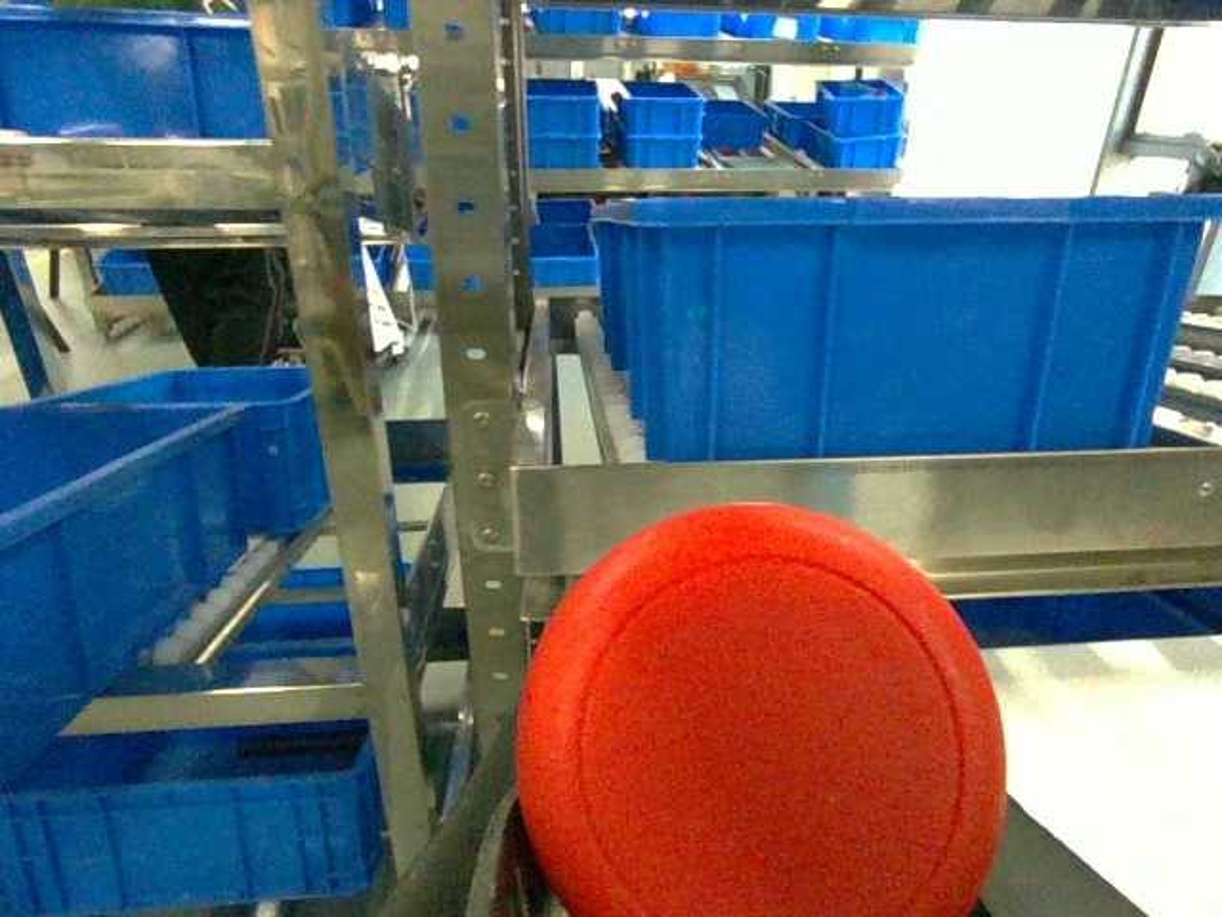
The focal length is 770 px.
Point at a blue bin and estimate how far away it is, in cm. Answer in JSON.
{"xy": [281, 478], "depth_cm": 91.9}
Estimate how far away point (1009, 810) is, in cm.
6.8
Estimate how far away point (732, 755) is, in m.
0.064
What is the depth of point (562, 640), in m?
0.066
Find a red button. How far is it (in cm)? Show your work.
Location: (760, 725)
Edges: (520, 710), (997, 710)
Span in pixels = 997 - 520 = 477 px
Physical span ≈ 4.1 cm
Depth = focal length · physical span / span in pixels = 770 · 4.1 / 477 = 6.6 cm
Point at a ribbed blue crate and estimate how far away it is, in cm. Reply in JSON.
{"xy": [79, 600], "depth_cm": 55.4}
